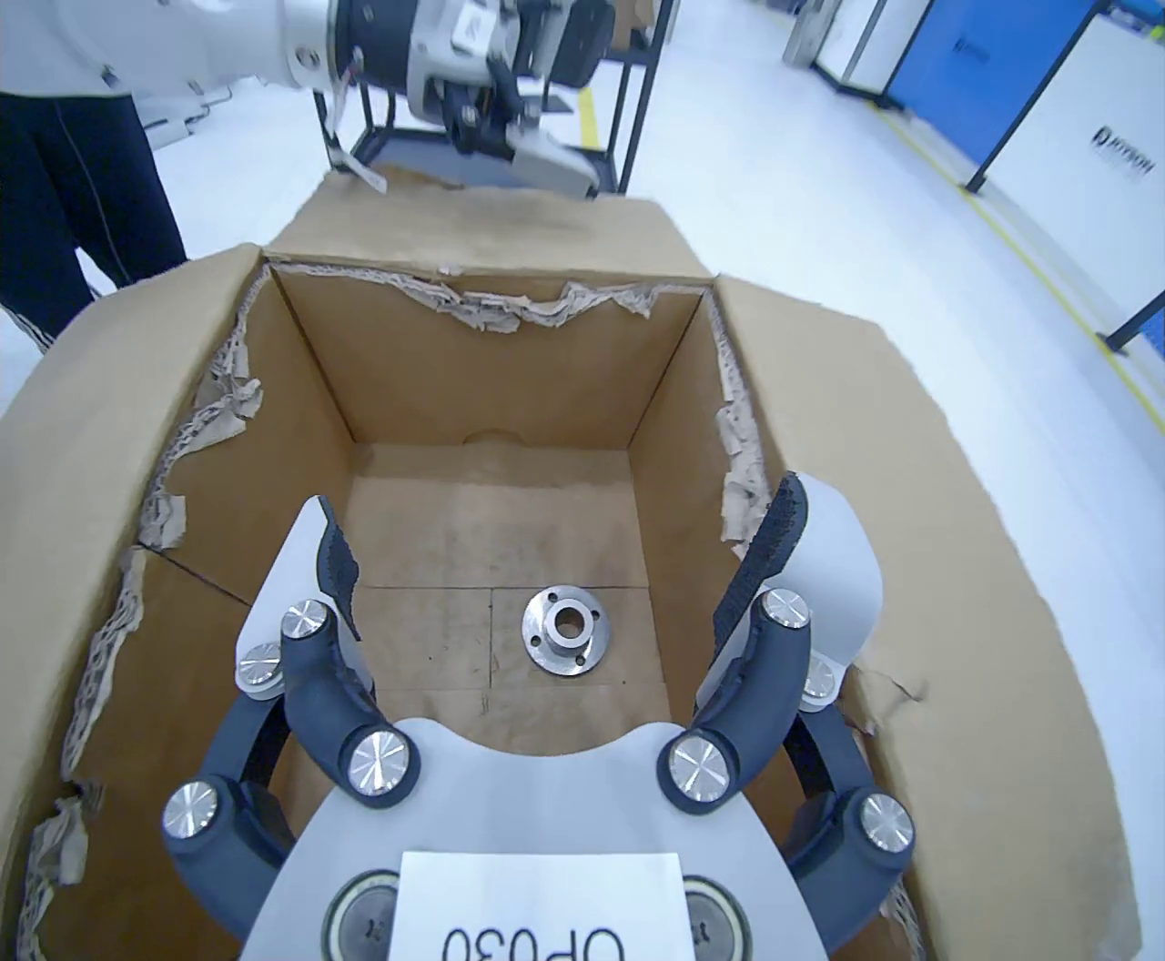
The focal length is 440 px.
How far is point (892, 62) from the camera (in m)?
2.989
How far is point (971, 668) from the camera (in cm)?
13.6
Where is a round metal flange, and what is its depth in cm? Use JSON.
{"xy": [564, 622], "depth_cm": 28.2}
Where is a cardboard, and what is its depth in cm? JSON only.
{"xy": [487, 469], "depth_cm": 33.2}
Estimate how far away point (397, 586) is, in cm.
28.5
